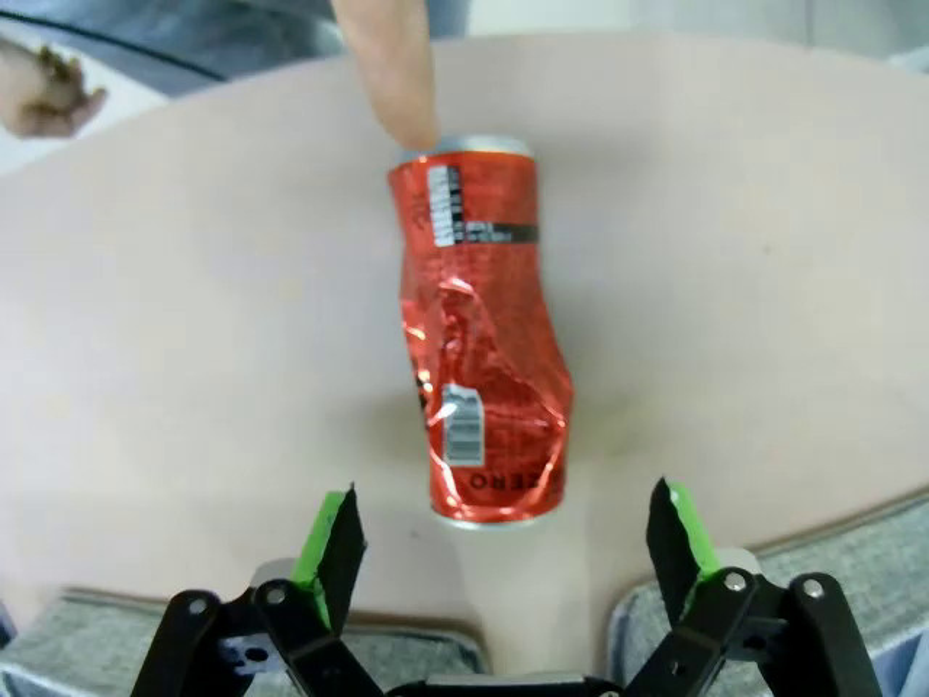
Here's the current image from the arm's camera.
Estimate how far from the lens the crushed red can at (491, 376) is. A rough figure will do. The crushed red can at (491, 376) sits about 0.16 m away.
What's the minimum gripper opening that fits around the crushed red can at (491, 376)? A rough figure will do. 0.05 m
